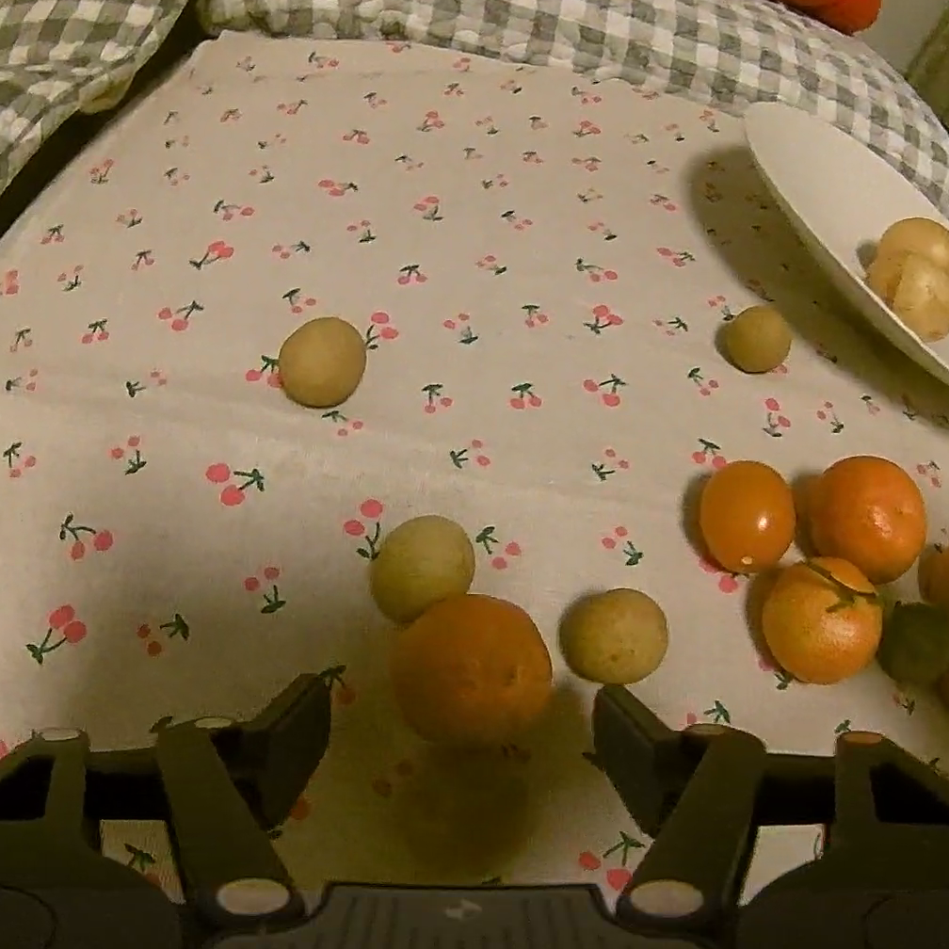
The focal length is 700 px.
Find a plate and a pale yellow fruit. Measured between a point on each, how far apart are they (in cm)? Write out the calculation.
Plate: pixel (840, 191), depth ~ 32.7 cm
Pale yellow fruit: pixel (322, 361), depth ~ 20.3 cm
Gap in the image plane ~ 29.8 cm
Depth gap = 32.7 - 20.3 = 12.4 cm
Straight-line distance = sqrt(gap in the image plane**2 + depth gap**2) = sqrt(29.8**2 + 12.4**2) = 32.3 cm
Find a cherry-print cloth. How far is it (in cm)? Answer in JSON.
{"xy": [87, 519], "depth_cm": 18.5}
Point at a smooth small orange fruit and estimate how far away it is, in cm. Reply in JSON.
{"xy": [746, 514], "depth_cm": 19.8}
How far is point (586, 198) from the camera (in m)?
0.302
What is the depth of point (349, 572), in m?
0.193
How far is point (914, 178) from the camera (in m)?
0.383
